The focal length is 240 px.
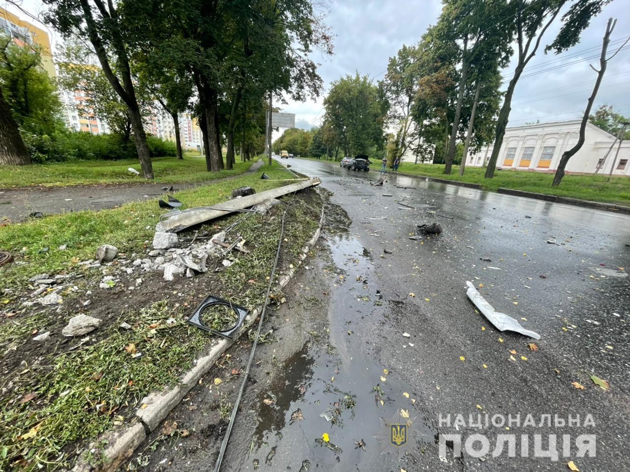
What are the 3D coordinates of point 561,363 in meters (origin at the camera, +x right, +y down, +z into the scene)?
(2.18, 1.12, 2.08)

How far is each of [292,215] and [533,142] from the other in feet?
146

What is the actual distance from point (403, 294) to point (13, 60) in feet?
88.6

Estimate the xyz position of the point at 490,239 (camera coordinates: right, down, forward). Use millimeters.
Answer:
(3903, 82, 5215)

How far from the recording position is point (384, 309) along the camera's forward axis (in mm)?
2807

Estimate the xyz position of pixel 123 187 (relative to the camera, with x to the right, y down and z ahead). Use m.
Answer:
(-6.21, -1.56, 7.64)

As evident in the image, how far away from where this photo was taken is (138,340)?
1872 mm

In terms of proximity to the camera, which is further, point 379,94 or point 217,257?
point 379,94

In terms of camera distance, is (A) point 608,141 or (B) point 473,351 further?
(A) point 608,141

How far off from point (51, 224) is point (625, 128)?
151 feet

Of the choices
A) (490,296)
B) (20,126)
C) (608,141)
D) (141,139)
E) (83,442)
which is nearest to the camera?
(83,442)

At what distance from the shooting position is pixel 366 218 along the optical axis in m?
6.85

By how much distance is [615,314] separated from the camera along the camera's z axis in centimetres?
275

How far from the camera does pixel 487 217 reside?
7.27 metres

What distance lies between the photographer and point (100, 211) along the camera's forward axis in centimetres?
452

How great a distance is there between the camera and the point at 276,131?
33.5 m

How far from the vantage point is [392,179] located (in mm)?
18234

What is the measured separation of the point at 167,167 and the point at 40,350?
1652cm

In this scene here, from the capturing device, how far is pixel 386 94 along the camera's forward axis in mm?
28828

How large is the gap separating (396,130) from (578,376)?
111 feet

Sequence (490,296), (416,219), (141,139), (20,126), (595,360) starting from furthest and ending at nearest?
(20,126), (141,139), (416,219), (490,296), (595,360)

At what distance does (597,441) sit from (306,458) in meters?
1.88

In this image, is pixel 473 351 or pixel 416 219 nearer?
pixel 473 351
